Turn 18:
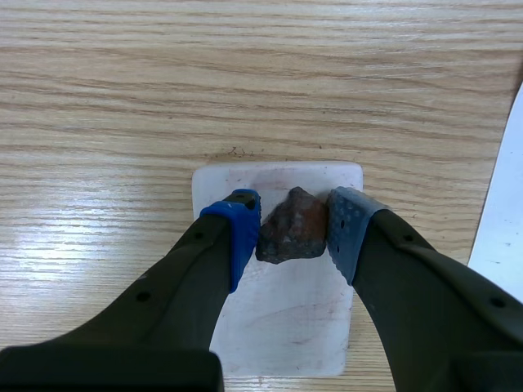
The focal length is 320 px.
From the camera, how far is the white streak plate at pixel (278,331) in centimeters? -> 13.8 cm
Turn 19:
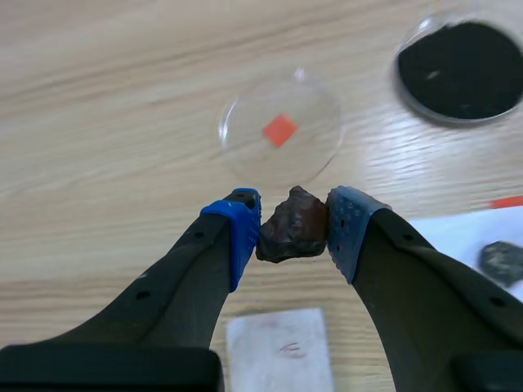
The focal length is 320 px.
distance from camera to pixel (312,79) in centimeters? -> 24.6 cm
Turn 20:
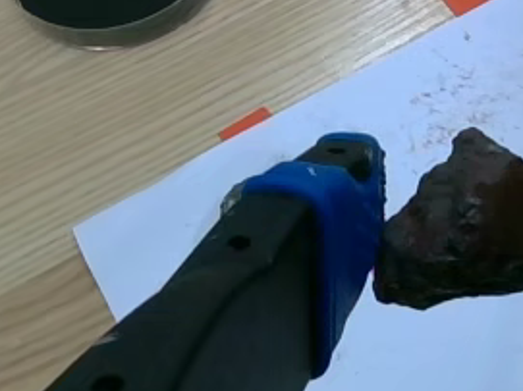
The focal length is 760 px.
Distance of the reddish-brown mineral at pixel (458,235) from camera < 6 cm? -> no
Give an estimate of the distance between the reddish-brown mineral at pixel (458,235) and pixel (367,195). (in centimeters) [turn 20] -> 1.6 cm
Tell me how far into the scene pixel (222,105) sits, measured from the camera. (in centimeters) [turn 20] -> 28.4 cm
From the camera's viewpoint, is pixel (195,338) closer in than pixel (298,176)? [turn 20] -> yes
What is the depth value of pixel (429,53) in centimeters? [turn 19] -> 22.7 cm
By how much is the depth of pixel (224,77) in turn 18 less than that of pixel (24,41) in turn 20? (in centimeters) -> 19.6 cm
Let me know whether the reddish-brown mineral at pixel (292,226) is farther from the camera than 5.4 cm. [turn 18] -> yes
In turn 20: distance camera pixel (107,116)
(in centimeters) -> 29.0 cm
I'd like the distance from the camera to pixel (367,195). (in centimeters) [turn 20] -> 11.7 cm
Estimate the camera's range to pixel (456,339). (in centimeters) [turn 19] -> 7.0 cm
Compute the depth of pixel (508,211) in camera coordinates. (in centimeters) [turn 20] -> 11.7 cm
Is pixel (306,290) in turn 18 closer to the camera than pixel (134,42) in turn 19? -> yes
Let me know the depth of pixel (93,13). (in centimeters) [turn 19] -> 31.7 cm
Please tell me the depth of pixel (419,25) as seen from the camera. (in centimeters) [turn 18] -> 10.7 cm
